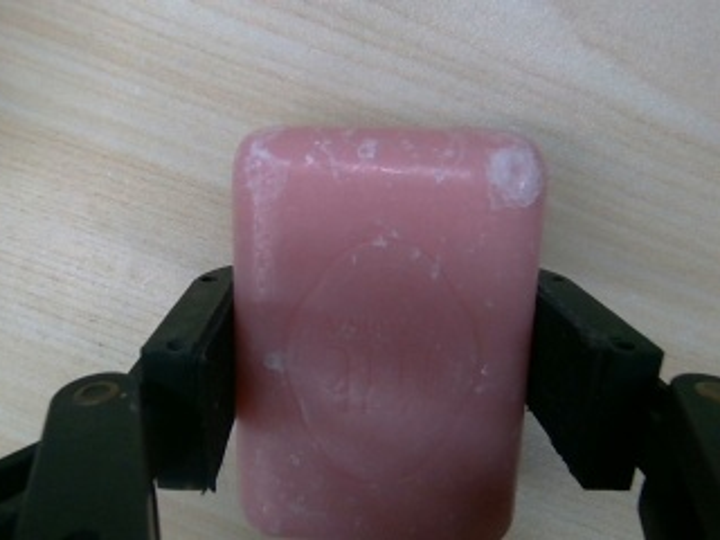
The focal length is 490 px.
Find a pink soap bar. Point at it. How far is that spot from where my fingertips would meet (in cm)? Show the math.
Where the fingertips would meet: at (373, 298), depth ≈ 11.2 cm
Pink soap bar: at (385, 226), depth ≈ 7.0 cm
Forward = object depth - fingertip depth = 7.0 - 11.2 = -4.2 cm
Right of the fingertips ≈ -0.1 cm
Down from the fingertips ≈ -1.3 cm
Straight-line distance = √(forward² + right² + down²) = √((-4.2)² + (-0.1)² + (-1.3)²) = 4.4 cm
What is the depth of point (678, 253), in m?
0.107
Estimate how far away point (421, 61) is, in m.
0.107
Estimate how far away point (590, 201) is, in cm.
10.8
